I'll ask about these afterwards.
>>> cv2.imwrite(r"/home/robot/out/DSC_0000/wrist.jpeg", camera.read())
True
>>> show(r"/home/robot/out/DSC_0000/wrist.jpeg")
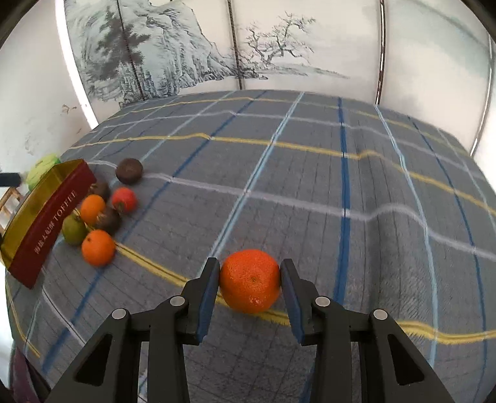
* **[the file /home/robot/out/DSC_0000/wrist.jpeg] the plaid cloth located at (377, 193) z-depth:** 18cm.
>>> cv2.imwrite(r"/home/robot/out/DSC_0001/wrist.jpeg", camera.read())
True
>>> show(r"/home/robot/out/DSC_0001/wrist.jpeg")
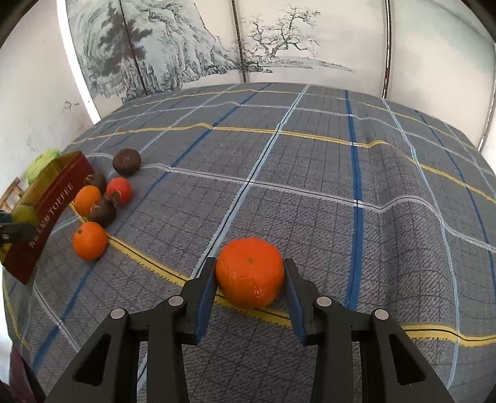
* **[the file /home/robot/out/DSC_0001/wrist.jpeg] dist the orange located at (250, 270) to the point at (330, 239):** 8cm.
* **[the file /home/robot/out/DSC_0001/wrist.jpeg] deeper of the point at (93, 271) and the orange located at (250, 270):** The point at (93, 271).
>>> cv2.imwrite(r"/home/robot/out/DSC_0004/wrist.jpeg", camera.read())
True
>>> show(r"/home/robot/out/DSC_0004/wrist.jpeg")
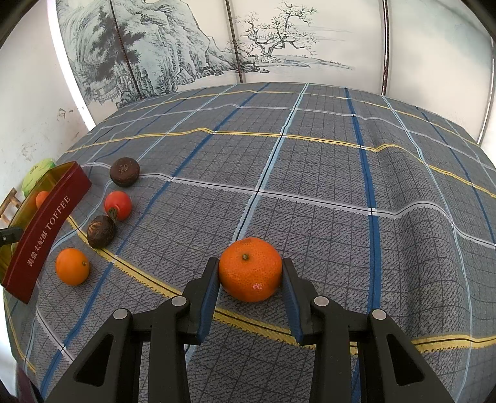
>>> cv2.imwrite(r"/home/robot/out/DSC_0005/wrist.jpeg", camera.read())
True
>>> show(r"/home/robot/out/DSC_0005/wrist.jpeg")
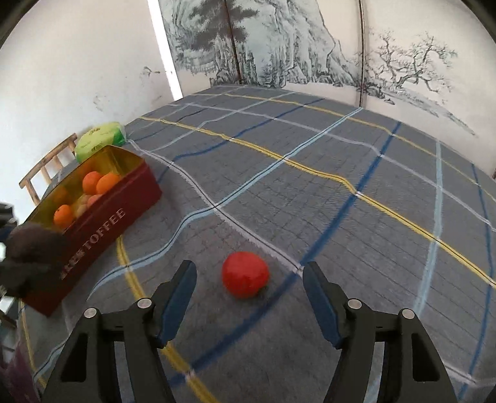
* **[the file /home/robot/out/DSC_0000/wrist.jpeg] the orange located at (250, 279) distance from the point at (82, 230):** 21cm.
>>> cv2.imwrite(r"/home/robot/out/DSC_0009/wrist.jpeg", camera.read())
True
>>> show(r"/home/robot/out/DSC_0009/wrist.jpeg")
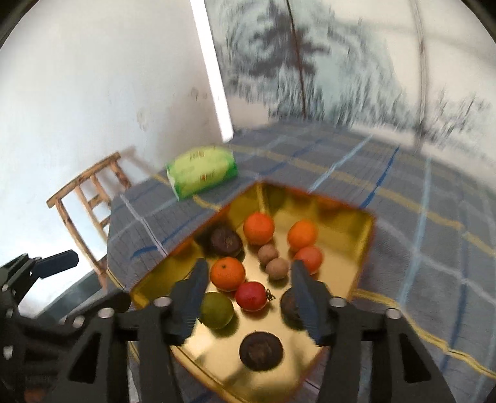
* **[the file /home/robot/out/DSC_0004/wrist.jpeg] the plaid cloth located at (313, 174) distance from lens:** 19cm.
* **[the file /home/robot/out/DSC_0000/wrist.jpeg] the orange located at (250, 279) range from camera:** 11cm.
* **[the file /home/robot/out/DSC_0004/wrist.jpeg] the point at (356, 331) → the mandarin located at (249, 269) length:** 6cm.
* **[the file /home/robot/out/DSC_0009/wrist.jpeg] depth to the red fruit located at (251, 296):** 17cm.
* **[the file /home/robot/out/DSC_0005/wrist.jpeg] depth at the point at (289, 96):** 47cm.
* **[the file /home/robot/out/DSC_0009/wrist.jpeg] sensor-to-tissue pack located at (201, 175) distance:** 36cm.
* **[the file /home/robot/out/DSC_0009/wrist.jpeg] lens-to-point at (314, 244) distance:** 24cm.
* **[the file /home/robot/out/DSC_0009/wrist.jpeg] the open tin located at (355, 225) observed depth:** 23cm.
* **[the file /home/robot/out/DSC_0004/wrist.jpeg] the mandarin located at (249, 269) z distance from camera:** 10cm.
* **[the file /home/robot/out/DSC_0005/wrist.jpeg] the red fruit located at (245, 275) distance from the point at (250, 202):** 9cm.
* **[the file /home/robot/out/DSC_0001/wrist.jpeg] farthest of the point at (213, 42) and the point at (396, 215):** The point at (213, 42).
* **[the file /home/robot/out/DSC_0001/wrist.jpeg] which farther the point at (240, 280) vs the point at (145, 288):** The point at (145, 288).
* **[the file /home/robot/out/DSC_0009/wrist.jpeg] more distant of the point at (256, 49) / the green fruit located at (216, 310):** The point at (256, 49).
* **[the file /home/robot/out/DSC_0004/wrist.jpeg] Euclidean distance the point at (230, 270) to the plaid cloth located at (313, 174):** 13cm.
